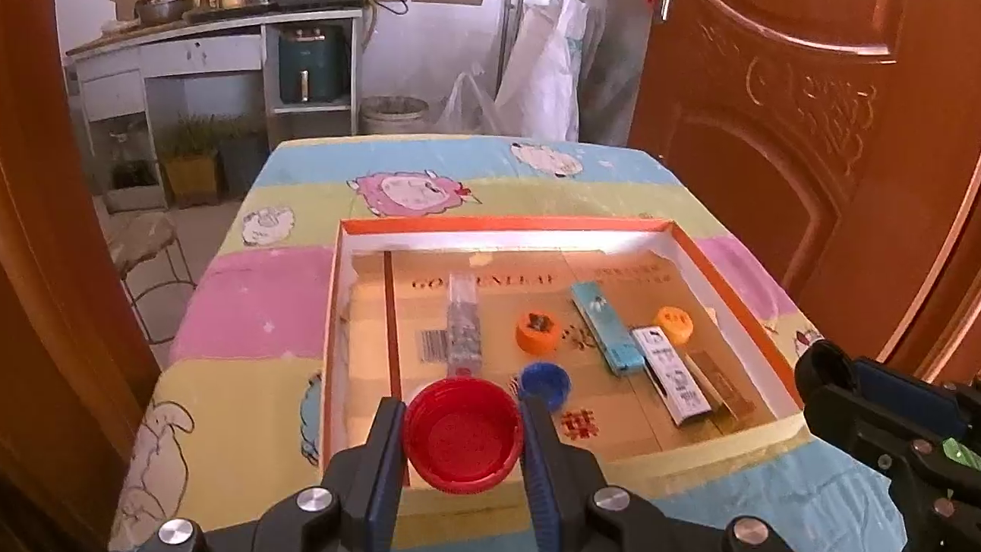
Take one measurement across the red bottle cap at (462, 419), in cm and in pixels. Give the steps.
Real size: about 3.1 cm
Opposite edges: (462, 376), (462, 494)
Size in pixels = 494 - 376 = 118 px
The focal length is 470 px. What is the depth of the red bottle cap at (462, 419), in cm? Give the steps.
Distance from the camera = focal length * real size / size in pixels = 470 * 3.1 / 118 = 12.3 cm
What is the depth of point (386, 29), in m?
1.75
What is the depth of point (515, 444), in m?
0.11
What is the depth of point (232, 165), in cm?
165.9
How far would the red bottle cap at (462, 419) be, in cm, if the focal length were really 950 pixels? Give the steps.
Distance from the camera = focal length * real size / size in pixels = 950 * 3.1 / 118 = 25.0 cm
